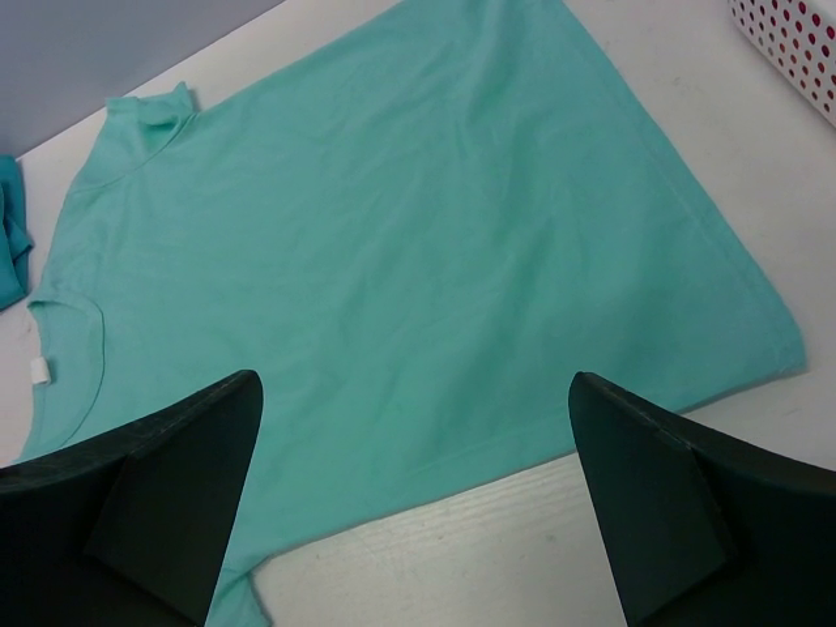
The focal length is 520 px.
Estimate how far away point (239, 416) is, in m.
0.133
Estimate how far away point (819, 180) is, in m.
0.301
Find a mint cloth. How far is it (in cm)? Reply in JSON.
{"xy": [439, 218], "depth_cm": 38.7}
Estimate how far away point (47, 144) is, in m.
0.648
